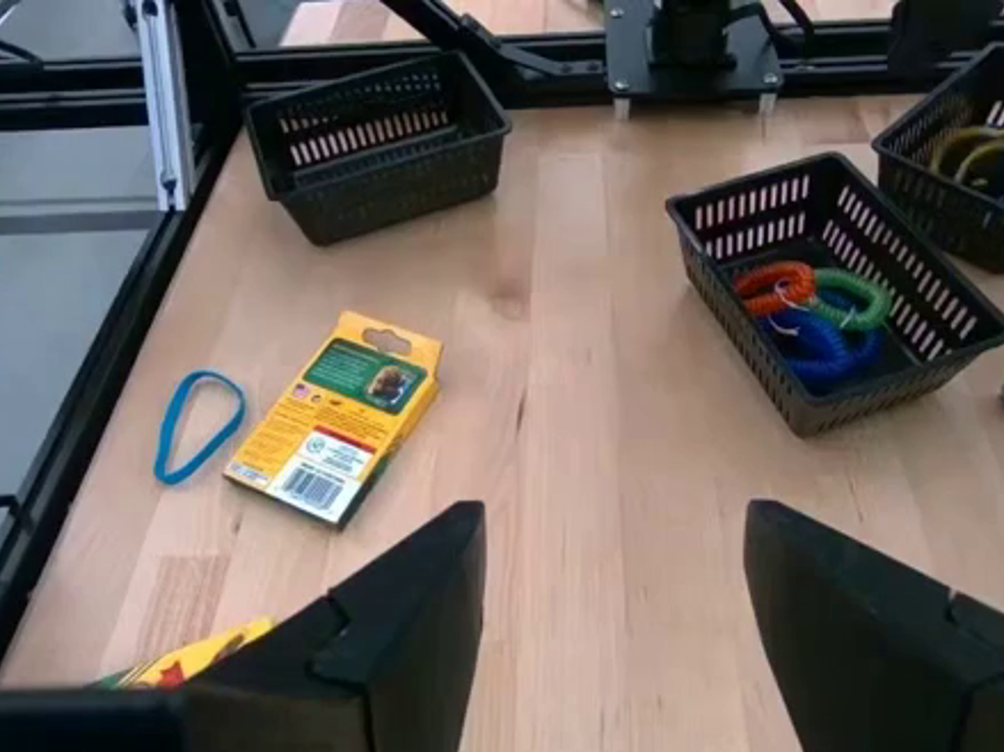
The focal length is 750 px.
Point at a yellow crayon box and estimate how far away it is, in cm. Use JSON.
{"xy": [312, 458], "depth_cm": 37.5}
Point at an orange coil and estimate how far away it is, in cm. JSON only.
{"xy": [790, 296], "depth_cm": 39.2}
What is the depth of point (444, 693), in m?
0.082
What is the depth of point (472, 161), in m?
0.468
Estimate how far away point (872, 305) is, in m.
0.402
